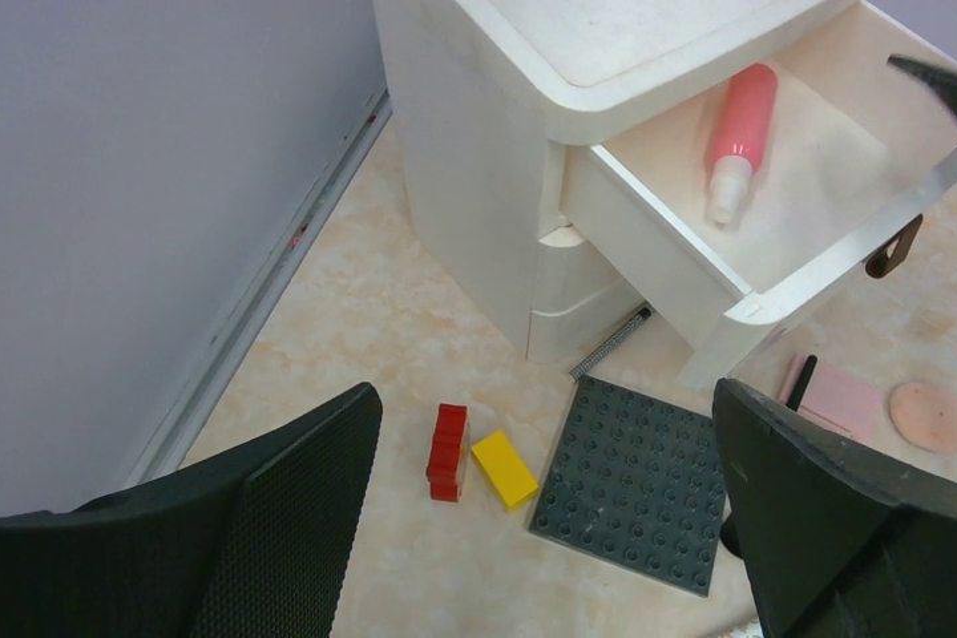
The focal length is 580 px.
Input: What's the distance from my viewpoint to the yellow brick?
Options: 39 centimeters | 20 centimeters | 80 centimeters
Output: 39 centimeters
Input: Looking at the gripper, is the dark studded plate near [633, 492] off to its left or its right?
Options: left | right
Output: right
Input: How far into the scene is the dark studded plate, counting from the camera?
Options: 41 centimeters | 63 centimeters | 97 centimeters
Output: 41 centimeters
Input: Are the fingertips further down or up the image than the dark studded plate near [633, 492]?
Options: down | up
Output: up
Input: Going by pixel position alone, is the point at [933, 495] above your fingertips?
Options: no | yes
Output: no
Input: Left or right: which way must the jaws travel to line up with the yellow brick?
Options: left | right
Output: left
